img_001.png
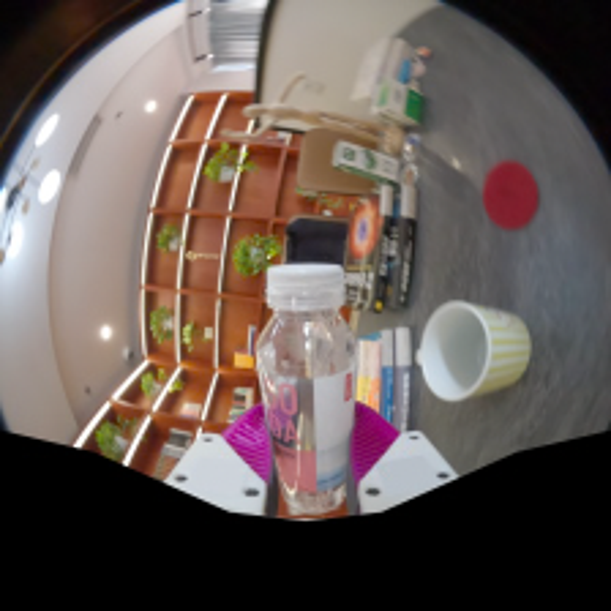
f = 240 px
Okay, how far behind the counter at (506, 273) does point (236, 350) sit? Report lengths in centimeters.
235 centimeters.
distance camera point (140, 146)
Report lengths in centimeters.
152 centimeters.
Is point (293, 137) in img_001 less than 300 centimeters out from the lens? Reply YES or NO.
YES.
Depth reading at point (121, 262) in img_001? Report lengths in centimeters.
184 centimeters.
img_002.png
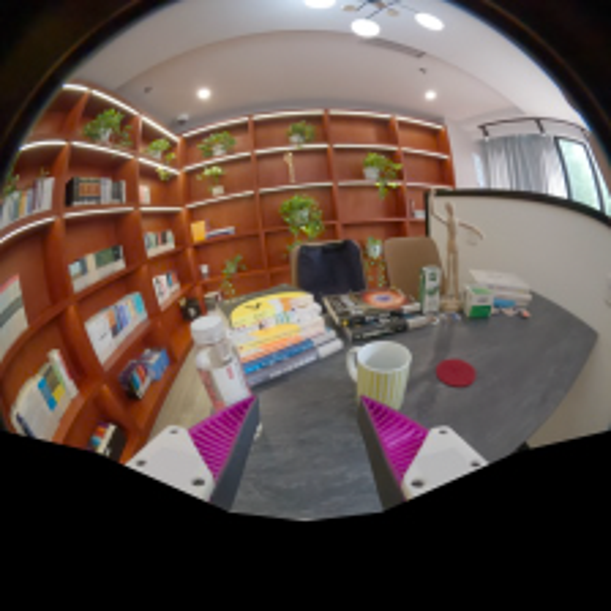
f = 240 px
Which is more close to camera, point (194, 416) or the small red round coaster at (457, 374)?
The small red round coaster at (457, 374).
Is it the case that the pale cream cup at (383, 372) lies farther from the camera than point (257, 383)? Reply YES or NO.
NO.
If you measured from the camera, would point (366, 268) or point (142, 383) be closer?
Point (142, 383).
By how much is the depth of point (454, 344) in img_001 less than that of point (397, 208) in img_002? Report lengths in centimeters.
231 centimeters.
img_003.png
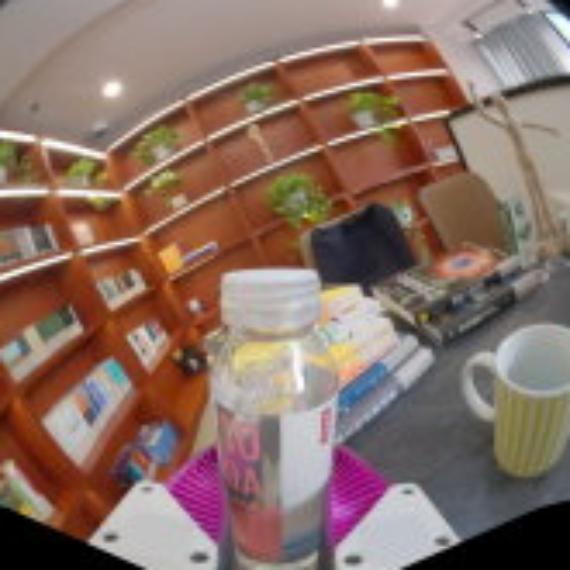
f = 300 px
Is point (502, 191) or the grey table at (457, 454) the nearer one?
The grey table at (457, 454).
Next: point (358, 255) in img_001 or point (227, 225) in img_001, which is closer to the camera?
Point (358, 255) in img_001.
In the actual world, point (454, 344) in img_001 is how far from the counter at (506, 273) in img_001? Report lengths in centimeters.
10 centimeters.
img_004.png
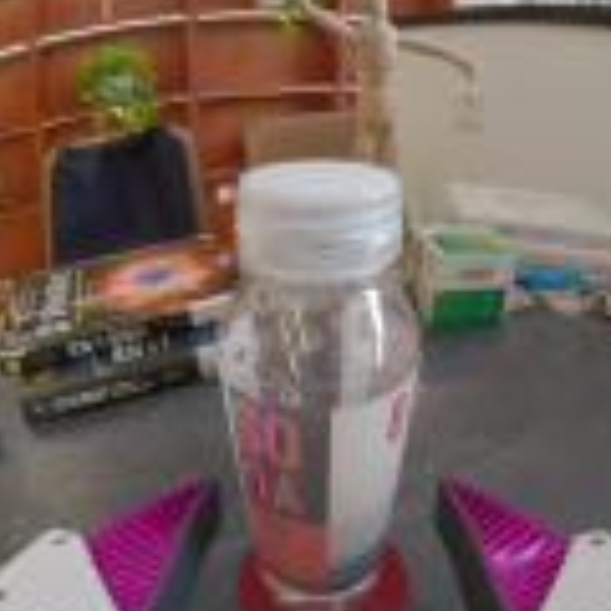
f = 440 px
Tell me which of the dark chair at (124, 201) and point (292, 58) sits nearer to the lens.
The dark chair at (124, 201).
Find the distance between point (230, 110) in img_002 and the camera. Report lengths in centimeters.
181 centimeters.
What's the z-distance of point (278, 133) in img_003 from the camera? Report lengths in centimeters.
227 centimeters.
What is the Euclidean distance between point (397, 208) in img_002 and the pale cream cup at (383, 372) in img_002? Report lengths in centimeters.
269 centimeters.
